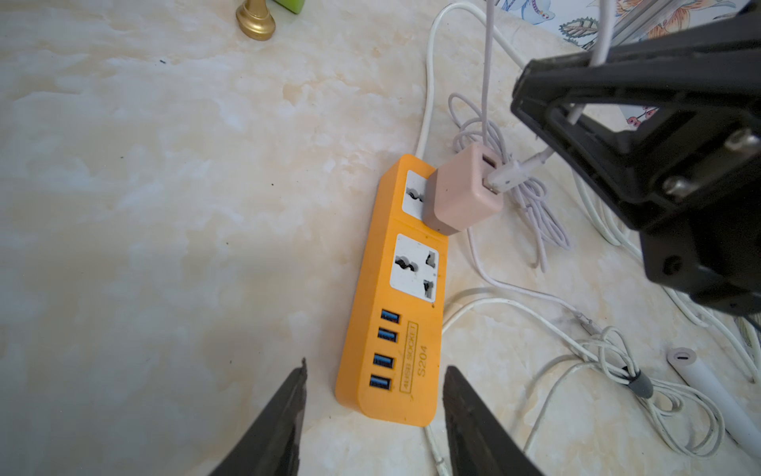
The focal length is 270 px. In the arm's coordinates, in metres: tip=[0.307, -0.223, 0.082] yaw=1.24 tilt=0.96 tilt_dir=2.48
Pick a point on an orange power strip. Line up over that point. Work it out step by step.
Orange power strip: pixel (387, 384)
Where the gripper would land: (325, 374)
Offset right in the image ≈ 0.025 m
Offset up in the image ≈ -0.004 m
Image right, in the arm's axes = (cos(yaw), sin(yaw)) = (cos(1.24), sin(1.24)) = (0.325, 0.946)
Image up, in the arm's axes = (-sin(yaw), cos(yaw)) = (-0.946, 0.325)
Move = offset right × image right + offset up × image up = 0.025 × (0.325, 0.946) + (-0.004) × (-0.946, 0.325) = (0.012, 0.022) m
Target = tip + move = (0.307, -0.223) + (0.012, 0.022) = (0.319, -0.201) m
Length of the move = √(0.012² + 0.022²) = 0.025 m
Lined up before moving (within 0.02 m)? 0.025 ≥ 0.02, so no
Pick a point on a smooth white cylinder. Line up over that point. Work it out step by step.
Smooth white cylinder: pixel (685, 362)
Where the gripper would land: (325, 374)
Offset right in the image ≈ 0.393 m
Offset up in the image ≈ 0.001 m
Image right, in the arm's axes = (cos(yaw), sin(yaw)) = (cos(1.24), sin(1.24)) = (0.325, 0.946)
Image up, in the arm's axes = (-sin(yaw), cos(yaw)) = (-0.946, 0.325)
Move = offset right × image right + offset up × image up = 0.393 × (0.325, 0.946) + 0.001 × (-0.946, 0.325) = (0.127, 0.372) m
Target = tip + move = (0.307, -0.223) + (0.127, 0.372) = (0.434, 0.149) m
Length of the move = √(0.127² + 0.372²) = 0.393 m
Lined up before moving (within 0.02 m)? 0.393 ≥ 0.02, so no
